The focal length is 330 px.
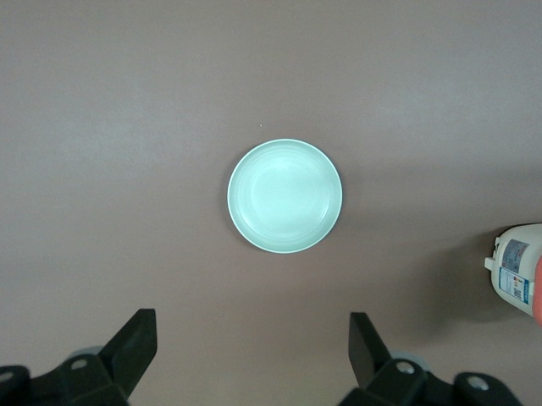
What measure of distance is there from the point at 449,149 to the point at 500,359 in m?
0.40

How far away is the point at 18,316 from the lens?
1.899 feet

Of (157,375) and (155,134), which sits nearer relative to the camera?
(155,134)

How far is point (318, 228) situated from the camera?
0.55m

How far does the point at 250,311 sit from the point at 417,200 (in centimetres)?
34.6

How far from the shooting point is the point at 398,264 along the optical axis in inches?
22.45

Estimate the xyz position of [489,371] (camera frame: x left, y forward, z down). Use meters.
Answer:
(-0.419, 0.634, 0.319)

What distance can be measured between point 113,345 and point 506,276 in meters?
0.60

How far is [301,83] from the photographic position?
51.7cm

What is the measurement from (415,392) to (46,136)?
61.9cm

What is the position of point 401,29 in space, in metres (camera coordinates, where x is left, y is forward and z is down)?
(-0.199, 0.505, -0.276)

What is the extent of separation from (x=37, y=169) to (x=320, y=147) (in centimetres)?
46.4

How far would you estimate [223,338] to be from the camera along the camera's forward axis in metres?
0.59

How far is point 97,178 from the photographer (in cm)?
53.8

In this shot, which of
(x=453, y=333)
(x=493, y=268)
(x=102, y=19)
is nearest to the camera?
(x=102, y=19)

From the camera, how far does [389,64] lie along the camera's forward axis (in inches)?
20.18

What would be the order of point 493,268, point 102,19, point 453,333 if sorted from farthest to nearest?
point 453,333 → point 493,268 → point 102,19

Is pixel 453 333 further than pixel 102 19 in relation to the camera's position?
Yes

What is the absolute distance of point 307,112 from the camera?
526mm

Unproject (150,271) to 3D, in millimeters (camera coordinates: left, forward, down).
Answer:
(213, 566, 112)

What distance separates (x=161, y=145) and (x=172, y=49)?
0.15 metres

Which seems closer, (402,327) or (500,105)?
(500,105)

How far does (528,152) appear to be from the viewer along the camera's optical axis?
54.0 cm
